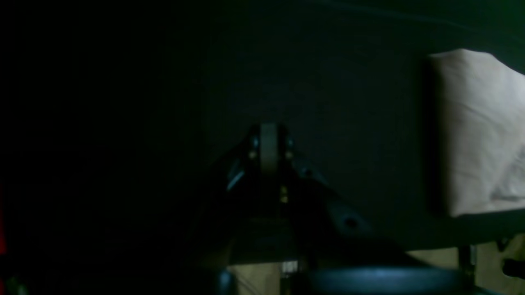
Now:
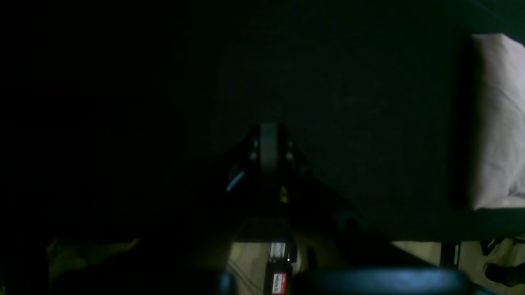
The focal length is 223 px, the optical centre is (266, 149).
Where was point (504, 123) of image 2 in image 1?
[470, 133]
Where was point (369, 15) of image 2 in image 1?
[330, 54]
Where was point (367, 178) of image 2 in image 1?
[344, 198]
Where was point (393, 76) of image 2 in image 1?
[359, 103]
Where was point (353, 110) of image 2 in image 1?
[324, 139]
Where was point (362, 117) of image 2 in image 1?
[333, 144]
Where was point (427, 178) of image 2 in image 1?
[402, 192]
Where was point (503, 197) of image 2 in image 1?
[484, 202]
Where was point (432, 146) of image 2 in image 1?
[403, 162]
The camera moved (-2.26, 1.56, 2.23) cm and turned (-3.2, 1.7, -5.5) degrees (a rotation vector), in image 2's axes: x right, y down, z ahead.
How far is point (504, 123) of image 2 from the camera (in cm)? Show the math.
In image 1: (470, 133)
Lens distortion: small
With the camera's turn undone = (470, 133) rotated by (3.2, -1.7, 5.5) degrees = (460, 140)
Disparity in x = 460 − 504 = -44 px
Pixels from centre = 460 − 266 = 194 px
Depth = (focal length × move right − pixels from centre × move ahead) / disparity = (223 × (-2.26) − 194 × 2.23) / (-44) = (-503.98 − 432.62) / (-44) = -936.6 / (-44) = 21.3 cm
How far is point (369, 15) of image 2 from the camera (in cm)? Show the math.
In image 1: (330, 54)
Lens distortion: small
With the camera's turn undone = (330, 54) rotated by (3.2, -1.7, 5.5) degrees = (334, 46)
Disparity in x = 334 − 369 = -35 px
Pixels from centre = 334 − 266 = 68 px
Depth = (focal length × move right − pixels from centre × move ahead) / disparity = (223 × (-2.26) − 68 × 2.23) / (-35) = (-503.98 − 151.64) / (-35) = -655.62 / (-35) = 18.7 cm
